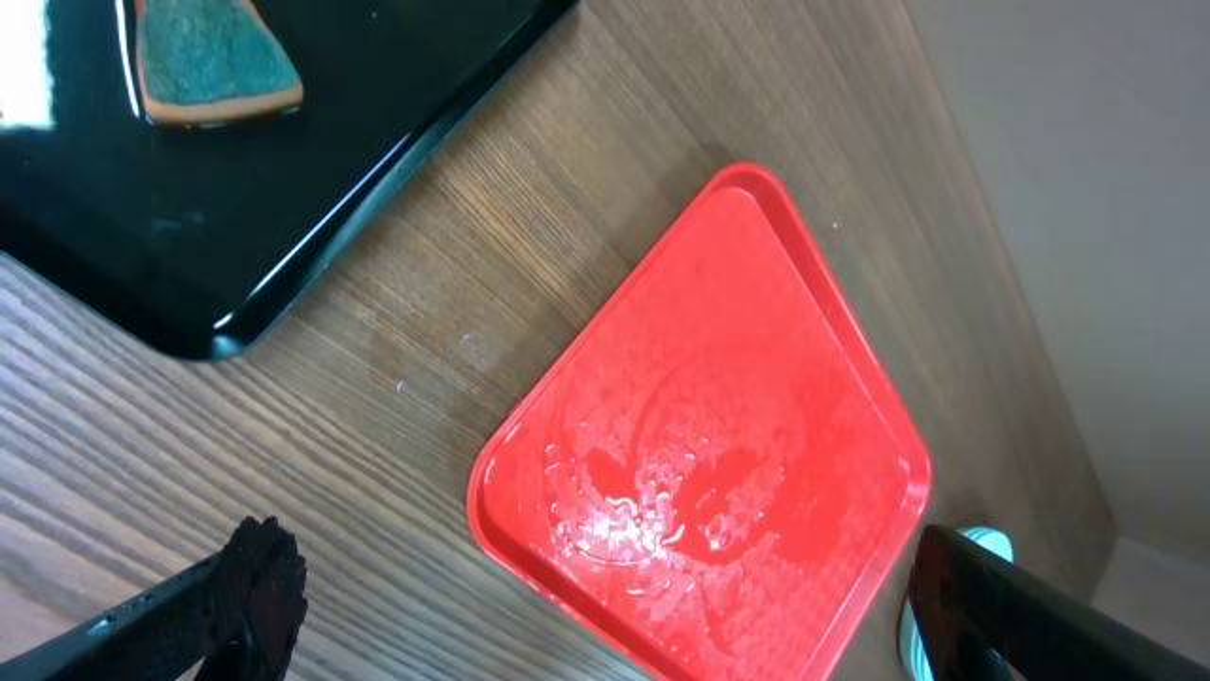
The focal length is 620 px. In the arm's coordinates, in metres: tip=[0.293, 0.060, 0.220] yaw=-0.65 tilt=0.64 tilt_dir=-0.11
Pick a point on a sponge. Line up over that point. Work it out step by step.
Sponge: at (208, 69)
Spot straight below the gripper: (341, 350)
Offset right in the image ≈ -0.046 m
Offset up in the image ≈ 0.115 m
Image right, in the arm's axes = (cos(yaw), sin(yaw)) = (cos(-0.65), sin(-0.65)) = (0.796, -0.605)
Image up, in the arm's axes = (-sin(yaw), cos(yaw)) = (0.605, 0.796)
Move = offset right × image right + offset up × image up = -0.046 × (0.796, -0.605) + 0.115 × (0.605, 0.796) = (0.033, 0.119) m
Goal = tip + move = (0.293, 0.060) + (0.033, 0.119) = (0.326, 0.179) m
Length of the move = √(0.033² + 0.119²) = 0.123 m
Lined up before the move (within 0.02 m)? 0.123 ≥ 0.02, so no
